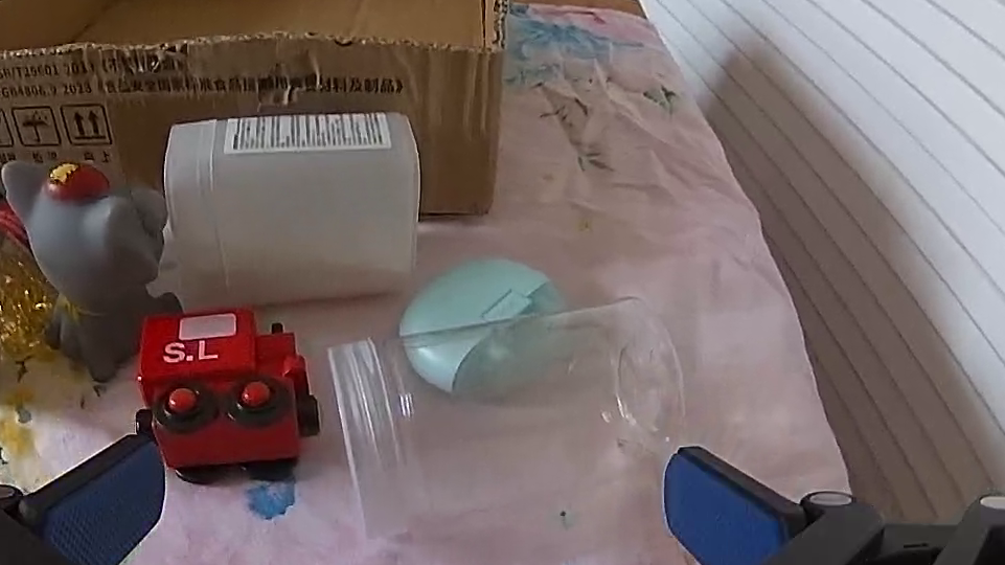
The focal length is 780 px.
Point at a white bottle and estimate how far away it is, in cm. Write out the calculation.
Position in the image: (283, 208)
Edges: (168, 217), (418, 201)
Apparent size = sqrt((418 - 168)**2 + (217 - 201)**2) = 251 px
Physical size ~ 8.2 cm
Depth = focal length * physical size / apparent size = 780 * 8.2 / 251 = 25.5 cm
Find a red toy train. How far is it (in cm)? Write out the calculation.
Position in the image: (225, 392)
Edges: (144, 402), (309, 388)
Apparent size = sqrt((309 - 144)**2 + (402 - 388)**2) = 166 px
Physical size ~ 4.9 cm
Depth = focal length * physical size / apparent size = 780 * 4.9 / 166 = 23.0 cm
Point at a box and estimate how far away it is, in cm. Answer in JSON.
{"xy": [167, 15], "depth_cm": 45.1}
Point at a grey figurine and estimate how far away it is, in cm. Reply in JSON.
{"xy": [97, 236], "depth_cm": 21.5}
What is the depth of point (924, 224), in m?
0.368
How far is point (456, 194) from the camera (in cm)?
30.5
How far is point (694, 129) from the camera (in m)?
0.385
